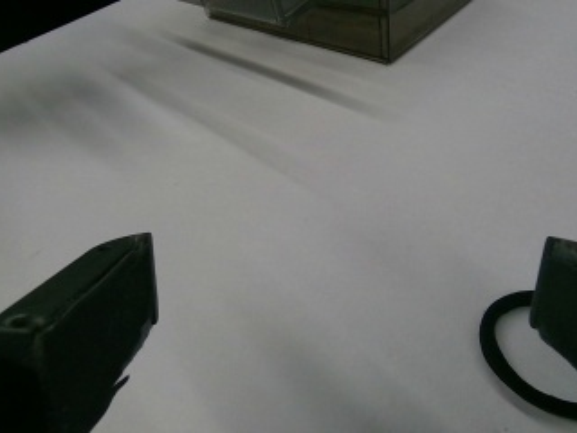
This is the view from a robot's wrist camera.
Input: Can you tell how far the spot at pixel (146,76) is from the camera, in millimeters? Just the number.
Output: 360
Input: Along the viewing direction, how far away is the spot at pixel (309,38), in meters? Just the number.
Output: 0.324
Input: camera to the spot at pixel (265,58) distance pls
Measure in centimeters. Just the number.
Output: 33.0
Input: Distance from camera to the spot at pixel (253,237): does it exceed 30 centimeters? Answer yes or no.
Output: no
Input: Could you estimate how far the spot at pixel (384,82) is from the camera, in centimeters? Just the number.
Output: 26.7
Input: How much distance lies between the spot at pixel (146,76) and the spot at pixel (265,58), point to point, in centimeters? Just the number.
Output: 11.4
